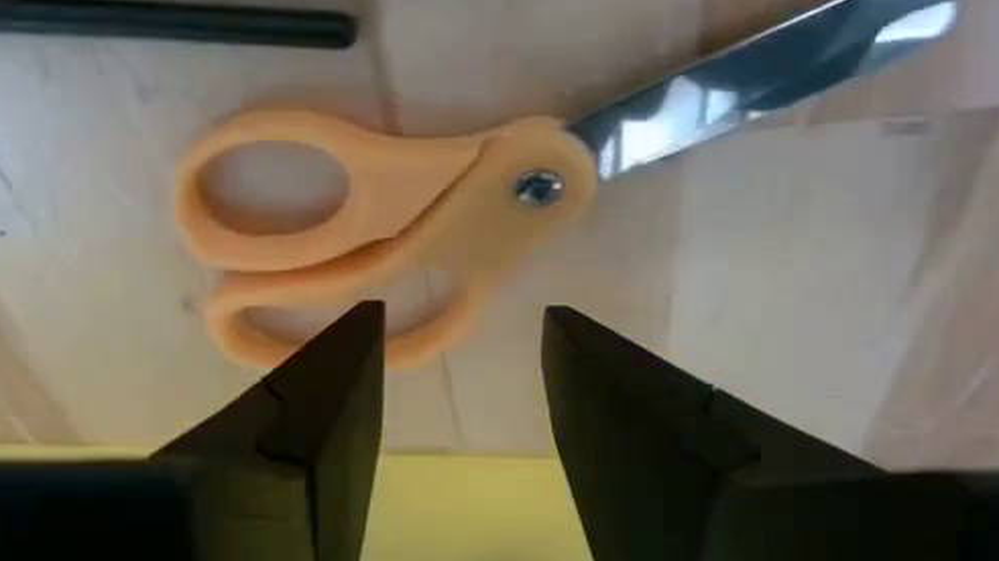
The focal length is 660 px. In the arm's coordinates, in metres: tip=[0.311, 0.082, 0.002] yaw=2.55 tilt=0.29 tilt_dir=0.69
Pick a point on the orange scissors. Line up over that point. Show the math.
Orange scissors: pixel (424, 224)
Spot straight below the gripper: (469, 285)
Error right in the picture ~ -0.008 m
Error up in the picture ~ 0.015 m
Picture right, in the arm's axes = (cos(yaw), sin(yaw)) = (cos(2.55), sin(2.55)) = (-0.830, 0.558)
Picture up, in the arm's axes = (-sin(yaw), cos(yaw)) = (-0.558, -0.830)
Move = error right * picture right + error up * picture up = -0.008 * (-0.830, 0.558) + 0.015 * (-0.558, -0.830) = (-0.002, -0.017) m
Target = tip + move = (0.311, 0.082) + (-0.002, -0.017) = (0.309, 0.065) m
Length of the move = sqrt((-0.002)**2 + (-0.017)**2) = 0.017 m
Lined up before the move (within 0.02 m)? 0.017 < 0.02, so yes
